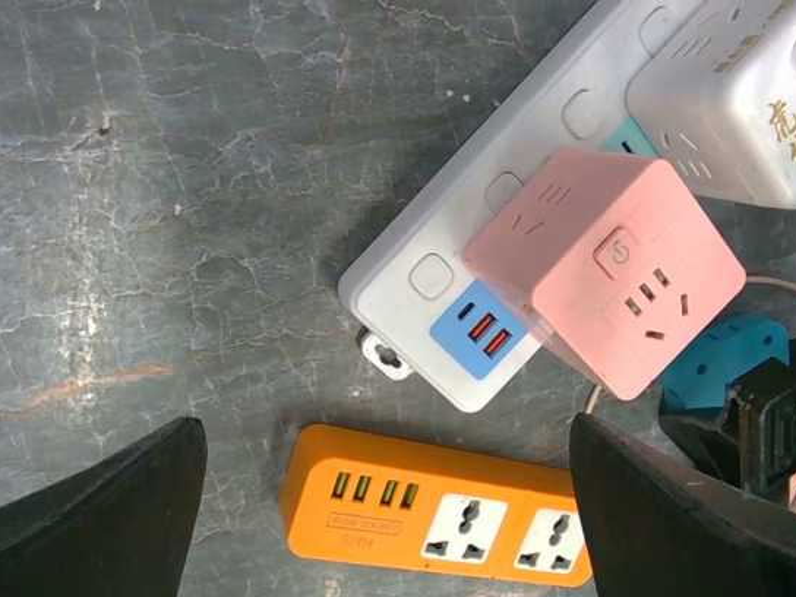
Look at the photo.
The pink cube-shaped adapter is on the left or the right of the end effector?
right
Could you estimate how far the power strip at (394, 504) is from the fingertips of the gripper (cm)? Number only.
12.9
Along the approach vector, what's the offset from the TCP to the pink cube-shaped adapter (cm)? Number only.
6.1
